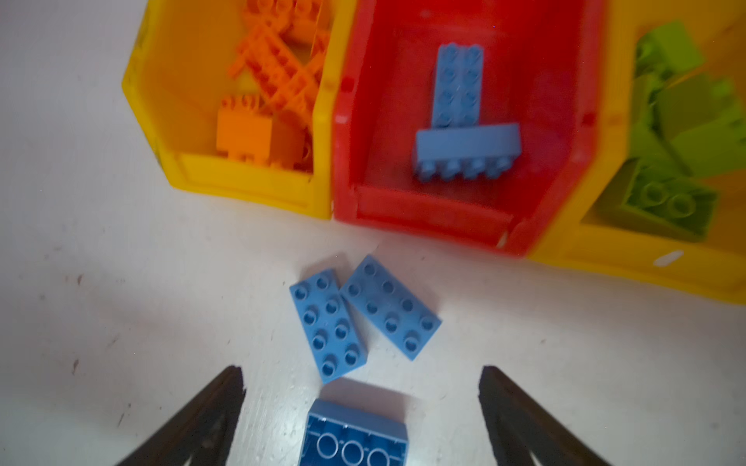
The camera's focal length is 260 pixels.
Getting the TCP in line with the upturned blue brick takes 5 millimetres left and 100 millimetres down.
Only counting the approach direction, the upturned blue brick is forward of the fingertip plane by 35 millimetres.
